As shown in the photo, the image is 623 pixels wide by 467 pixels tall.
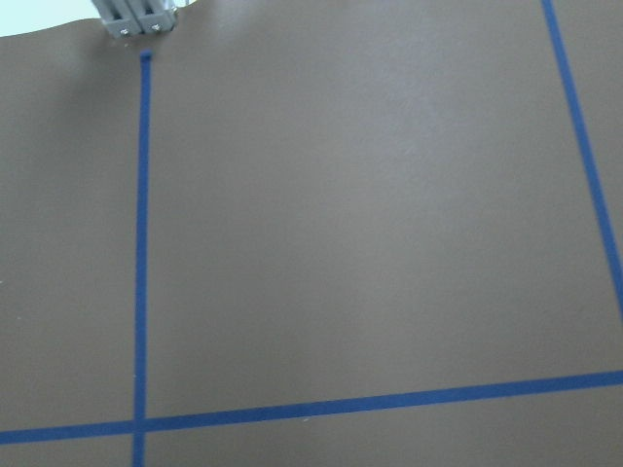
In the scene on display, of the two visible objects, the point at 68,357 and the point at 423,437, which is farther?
the point at 68,357

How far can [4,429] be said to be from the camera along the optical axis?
36.9cm

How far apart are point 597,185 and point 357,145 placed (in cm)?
20.8

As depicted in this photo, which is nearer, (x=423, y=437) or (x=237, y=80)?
(x=423, y=437)

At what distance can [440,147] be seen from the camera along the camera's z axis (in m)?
0.404

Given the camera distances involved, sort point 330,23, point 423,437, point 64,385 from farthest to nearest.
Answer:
point 330,23 → point 64,385 → point 423,437

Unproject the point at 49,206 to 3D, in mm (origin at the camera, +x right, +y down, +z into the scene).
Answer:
(-245, -23, 418)

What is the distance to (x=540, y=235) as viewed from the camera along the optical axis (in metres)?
0.376

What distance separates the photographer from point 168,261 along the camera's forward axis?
396 mm

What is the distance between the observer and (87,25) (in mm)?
471

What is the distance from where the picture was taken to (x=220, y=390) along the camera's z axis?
1.193 ft

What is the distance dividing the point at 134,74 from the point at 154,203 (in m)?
0.141

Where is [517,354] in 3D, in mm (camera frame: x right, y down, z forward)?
(162, 97, 352)

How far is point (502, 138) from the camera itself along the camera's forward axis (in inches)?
15.81

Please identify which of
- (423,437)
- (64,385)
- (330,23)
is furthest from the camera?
(330,23)

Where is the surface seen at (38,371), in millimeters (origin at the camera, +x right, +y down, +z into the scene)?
(-232, 118, 379)

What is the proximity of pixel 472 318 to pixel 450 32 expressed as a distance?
273 mm

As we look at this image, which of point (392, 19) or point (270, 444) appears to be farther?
point (392, 19)

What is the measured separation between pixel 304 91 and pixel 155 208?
6.99 inches

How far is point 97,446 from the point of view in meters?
0.360

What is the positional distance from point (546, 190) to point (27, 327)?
0.465m

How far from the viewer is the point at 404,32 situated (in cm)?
43.9

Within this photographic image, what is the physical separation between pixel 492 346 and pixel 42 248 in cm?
39.9
